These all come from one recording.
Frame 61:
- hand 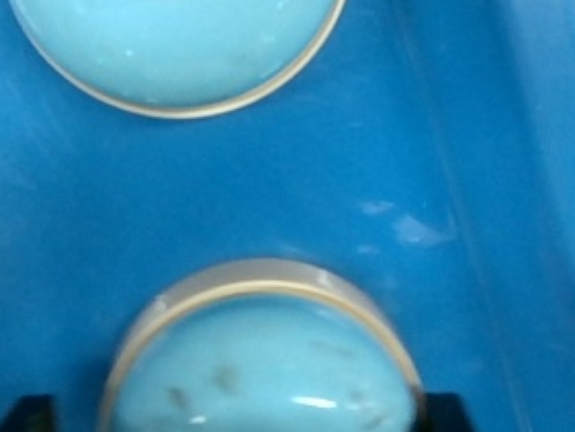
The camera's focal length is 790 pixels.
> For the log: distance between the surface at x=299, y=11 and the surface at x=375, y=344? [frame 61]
6.3 cm
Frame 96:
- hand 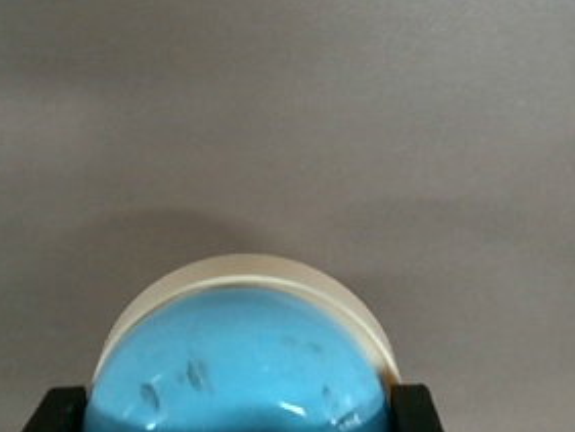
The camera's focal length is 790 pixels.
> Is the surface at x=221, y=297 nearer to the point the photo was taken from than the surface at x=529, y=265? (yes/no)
yes
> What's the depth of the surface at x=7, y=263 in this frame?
21.3 cm
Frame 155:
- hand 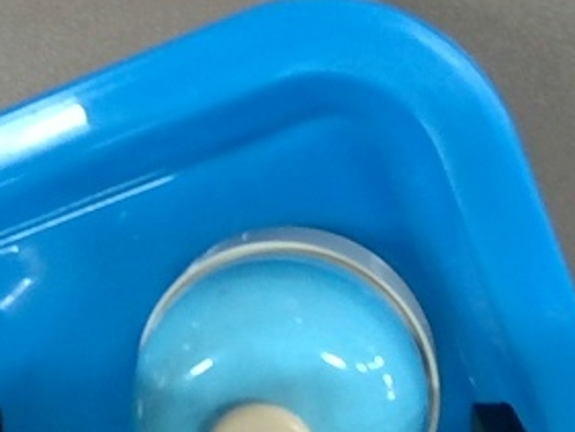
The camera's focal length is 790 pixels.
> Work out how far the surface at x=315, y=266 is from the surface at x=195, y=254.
3.5 cm
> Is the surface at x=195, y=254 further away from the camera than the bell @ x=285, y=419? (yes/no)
yes
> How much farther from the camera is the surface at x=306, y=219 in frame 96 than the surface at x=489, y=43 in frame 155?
4.6 cm
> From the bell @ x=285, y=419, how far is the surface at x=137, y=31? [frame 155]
8.9 cm
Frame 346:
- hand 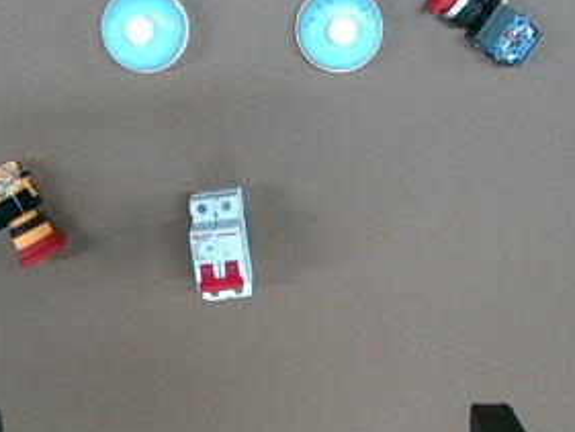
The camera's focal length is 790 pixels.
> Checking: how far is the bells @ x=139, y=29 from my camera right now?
55.1 cm
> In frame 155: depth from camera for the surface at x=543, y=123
16.7 cm
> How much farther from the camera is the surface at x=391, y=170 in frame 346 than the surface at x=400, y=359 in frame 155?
45.3 cm
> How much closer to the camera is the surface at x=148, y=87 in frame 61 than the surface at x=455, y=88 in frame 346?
46.1 cm
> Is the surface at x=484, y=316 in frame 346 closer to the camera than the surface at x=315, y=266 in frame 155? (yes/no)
no
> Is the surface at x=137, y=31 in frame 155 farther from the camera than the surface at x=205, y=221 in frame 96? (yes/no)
no
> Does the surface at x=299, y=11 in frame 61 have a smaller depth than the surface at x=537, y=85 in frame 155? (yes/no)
yes
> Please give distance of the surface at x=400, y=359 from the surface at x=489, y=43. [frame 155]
6.8 cm
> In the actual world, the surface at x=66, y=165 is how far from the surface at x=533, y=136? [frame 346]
35.7 cm
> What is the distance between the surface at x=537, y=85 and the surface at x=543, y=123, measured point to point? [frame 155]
0.8 cm
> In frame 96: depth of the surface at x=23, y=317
21.8 cm
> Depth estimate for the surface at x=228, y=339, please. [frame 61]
14.7 cm
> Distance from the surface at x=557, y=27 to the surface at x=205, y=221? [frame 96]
10.4 cm
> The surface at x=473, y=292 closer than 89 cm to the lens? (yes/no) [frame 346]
yes
